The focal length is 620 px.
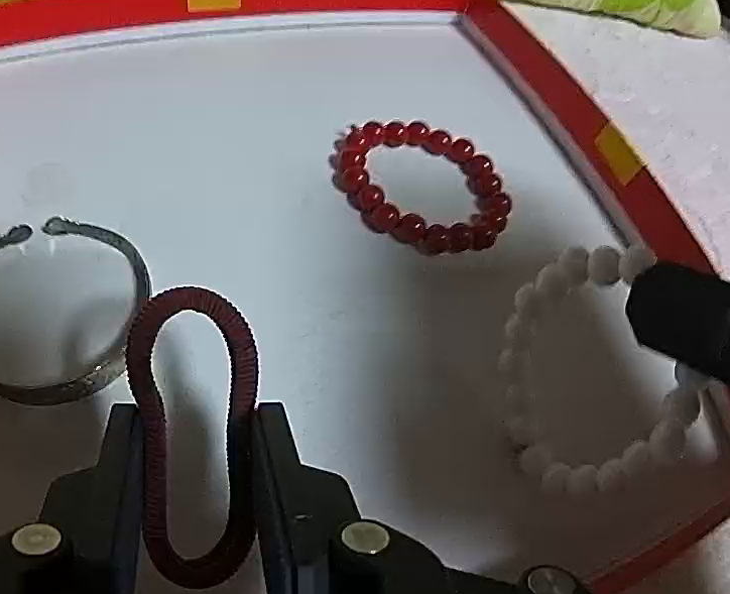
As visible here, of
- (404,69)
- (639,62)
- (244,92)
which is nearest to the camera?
(244,92)

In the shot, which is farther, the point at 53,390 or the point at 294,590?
the point at 53,390

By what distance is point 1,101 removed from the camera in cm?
20.2

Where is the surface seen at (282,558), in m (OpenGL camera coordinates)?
(-0.010, -0.036, -0.081)

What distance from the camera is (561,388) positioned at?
0.188 metres

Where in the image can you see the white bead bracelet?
(584,379)

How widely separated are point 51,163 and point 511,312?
0.537ft

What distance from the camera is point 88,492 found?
0.086 metres

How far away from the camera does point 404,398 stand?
6.81 inches

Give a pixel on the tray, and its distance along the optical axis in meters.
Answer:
[523, 46], 0.273 meters

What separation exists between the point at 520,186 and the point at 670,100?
0.607ft

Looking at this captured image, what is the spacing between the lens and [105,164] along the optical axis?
0.195 m

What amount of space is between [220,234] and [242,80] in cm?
8.2

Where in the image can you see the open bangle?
(39,319)

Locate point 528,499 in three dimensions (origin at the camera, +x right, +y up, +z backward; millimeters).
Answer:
(49, -56, -165)

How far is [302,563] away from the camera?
79 mm

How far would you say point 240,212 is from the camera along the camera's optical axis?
0.196m

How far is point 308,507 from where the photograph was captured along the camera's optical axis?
0.091 meters

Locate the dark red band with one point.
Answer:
(191,430)

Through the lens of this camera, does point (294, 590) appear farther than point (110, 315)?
No

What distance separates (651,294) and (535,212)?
116mm

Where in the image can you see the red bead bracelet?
(422,188)
